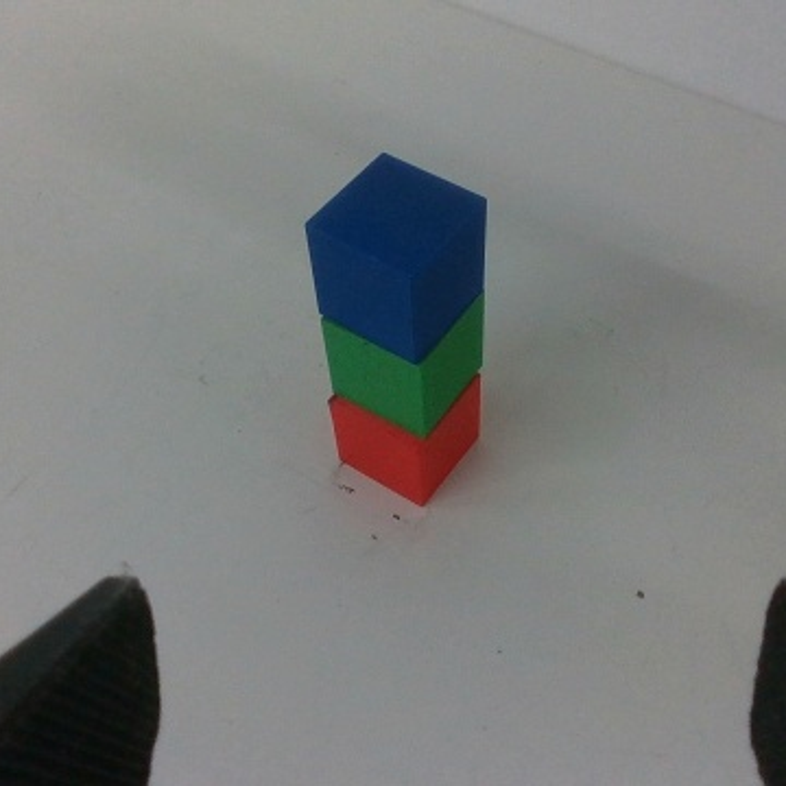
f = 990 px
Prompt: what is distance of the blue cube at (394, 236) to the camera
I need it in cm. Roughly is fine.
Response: 36 cm

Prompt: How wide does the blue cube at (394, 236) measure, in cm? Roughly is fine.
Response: 7 cm

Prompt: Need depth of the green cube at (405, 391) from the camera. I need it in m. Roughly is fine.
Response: 0.41 m

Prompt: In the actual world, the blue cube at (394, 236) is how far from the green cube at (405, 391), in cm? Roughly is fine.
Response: 7 cm

